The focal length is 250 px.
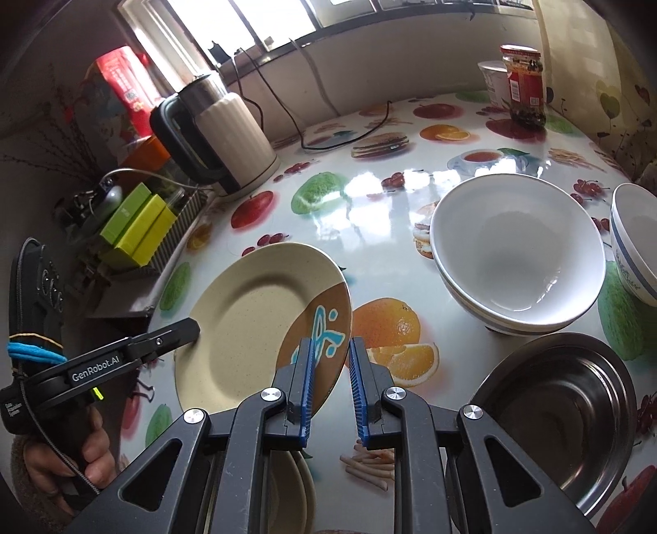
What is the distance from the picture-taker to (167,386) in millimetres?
246

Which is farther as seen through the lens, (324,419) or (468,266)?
(324,419)

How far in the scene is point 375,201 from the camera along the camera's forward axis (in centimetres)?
27.3

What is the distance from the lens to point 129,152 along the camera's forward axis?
41.2cm

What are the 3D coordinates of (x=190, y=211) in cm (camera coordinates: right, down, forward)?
(-30.4, -15.0, 48.6)

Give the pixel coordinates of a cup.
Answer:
(495,80)

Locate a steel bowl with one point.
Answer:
[563,407]

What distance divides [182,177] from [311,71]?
0.40m

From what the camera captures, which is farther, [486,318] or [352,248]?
[352,248]

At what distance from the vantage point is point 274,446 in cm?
6.6

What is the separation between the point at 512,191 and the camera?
0.13 m

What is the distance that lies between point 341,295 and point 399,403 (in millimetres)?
71

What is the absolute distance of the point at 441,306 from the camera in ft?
0.58

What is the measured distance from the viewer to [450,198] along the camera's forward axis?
0.14 meters

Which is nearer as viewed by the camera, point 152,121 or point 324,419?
point 324,419

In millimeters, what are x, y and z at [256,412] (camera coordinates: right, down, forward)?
(-22, 42, 69)

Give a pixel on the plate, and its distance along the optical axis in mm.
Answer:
(251,321), 167 mm

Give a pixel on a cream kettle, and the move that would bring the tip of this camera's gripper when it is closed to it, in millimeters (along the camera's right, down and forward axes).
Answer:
(222, 136), offset (-176, -272, 213)

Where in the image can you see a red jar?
(524, 86)

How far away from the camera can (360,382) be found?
0.09 metres

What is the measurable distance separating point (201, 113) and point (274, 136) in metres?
0.28
